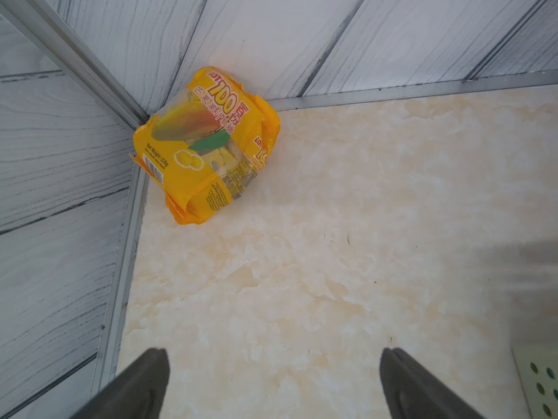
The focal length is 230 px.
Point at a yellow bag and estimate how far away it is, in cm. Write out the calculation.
Location: (204, 144)
Edges: (162, 188), (258, 96)
Span in pixels = √((258 - 162)² + (188 - 96)²) = 133 px
Physical span ≈ 15.7 cm
Depth = focal length × physical span / span in pixels = 230 × 15.7 / 133 = 27.2 cm
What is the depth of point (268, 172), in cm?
32.0
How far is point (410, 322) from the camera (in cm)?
24.7
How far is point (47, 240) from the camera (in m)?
0.28
